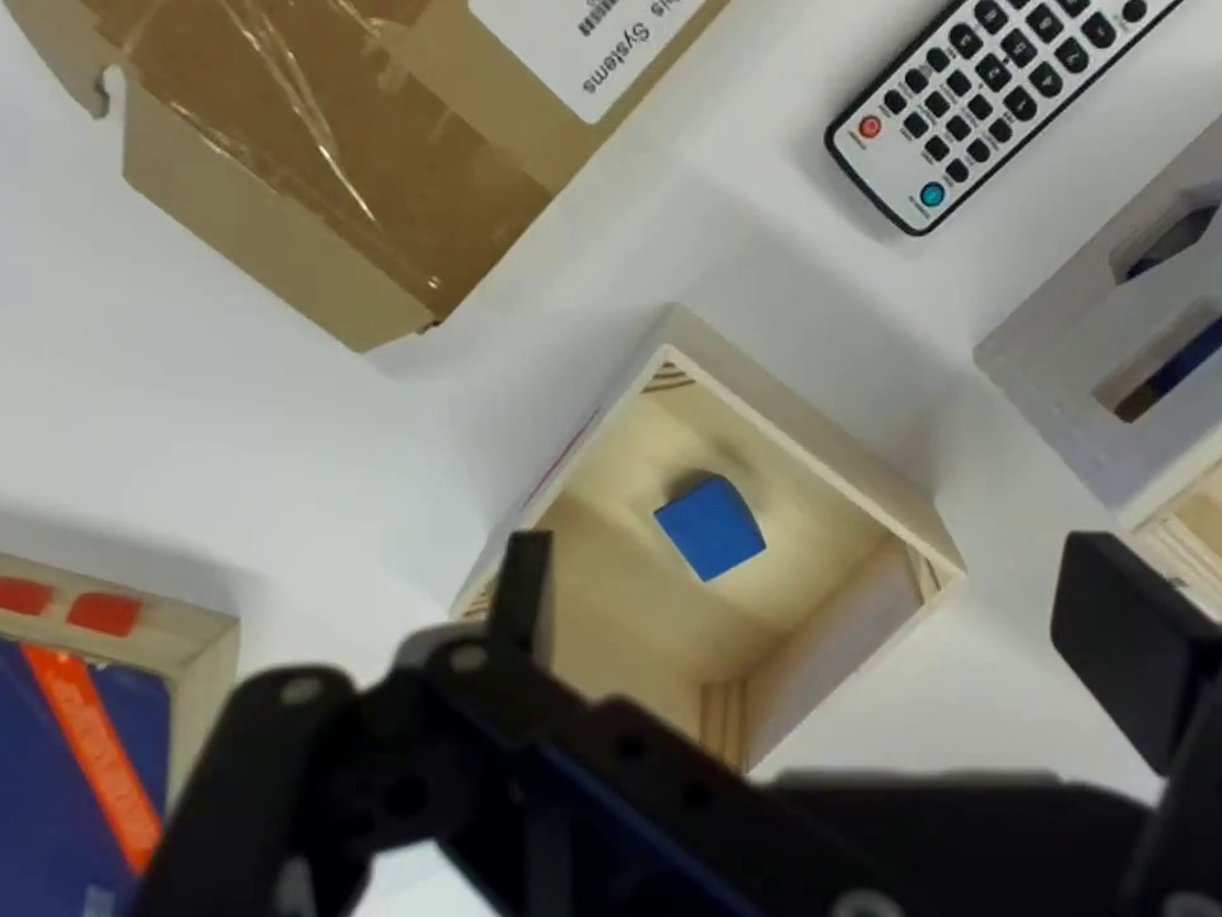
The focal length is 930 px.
Is the gripper opening of 10 mm wide enough to fit around the small blue block near (707, 520)? -> No
With respect to the small blue block near (707, 520), what is the relative position of the small open-topped wooden box near (730, 651) along the camera's left/right, up/down and forward/back axes? Answer in mm. -> 13 mm to the right, 60 mm down, 36 mm forward
